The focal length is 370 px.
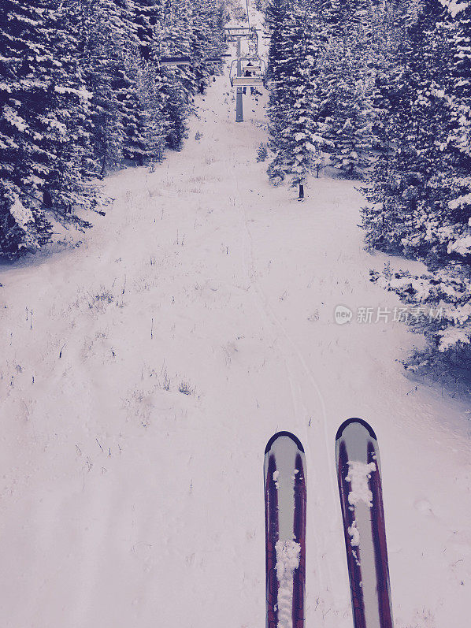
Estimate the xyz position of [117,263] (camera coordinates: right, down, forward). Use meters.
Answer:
(-4.33, -1.85, 13.45)

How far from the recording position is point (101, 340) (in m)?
8.52

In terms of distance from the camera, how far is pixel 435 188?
26.3ft

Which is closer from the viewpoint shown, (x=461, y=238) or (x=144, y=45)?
(x=461, y=238)

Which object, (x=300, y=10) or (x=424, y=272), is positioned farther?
(x=300, y=10)

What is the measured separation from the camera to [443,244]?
769cm

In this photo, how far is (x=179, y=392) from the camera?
7.21 m

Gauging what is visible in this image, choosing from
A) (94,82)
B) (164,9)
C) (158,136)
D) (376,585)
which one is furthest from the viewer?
(164,9)

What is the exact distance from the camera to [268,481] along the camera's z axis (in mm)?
5521

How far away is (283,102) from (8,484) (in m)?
23.6

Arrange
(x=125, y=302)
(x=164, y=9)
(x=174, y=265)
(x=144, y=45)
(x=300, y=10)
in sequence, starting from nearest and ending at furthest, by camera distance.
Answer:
1. (x=125, y=302)
2. (x=174, y=265)
3. (x=300, y=10)
4. (x=144, y=45)
5. (x=164, y=9)

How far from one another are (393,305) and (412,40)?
2076cm

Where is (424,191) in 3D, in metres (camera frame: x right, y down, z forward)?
(6.02, -3.90, 11.69)

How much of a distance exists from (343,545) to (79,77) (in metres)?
24.5

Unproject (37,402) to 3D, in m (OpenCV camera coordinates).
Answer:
(-3.67, 1.63, 6.78)

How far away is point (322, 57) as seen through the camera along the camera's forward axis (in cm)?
2876

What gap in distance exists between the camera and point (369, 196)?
49.3 ft

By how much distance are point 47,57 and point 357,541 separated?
54.0 ft

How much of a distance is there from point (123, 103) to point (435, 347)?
30128 millimetres

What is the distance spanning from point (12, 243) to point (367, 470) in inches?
524

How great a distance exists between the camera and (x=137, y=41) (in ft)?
124

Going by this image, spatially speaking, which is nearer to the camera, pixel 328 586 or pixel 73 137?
pixel 328 586

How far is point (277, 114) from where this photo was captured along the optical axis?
28751 millimetres
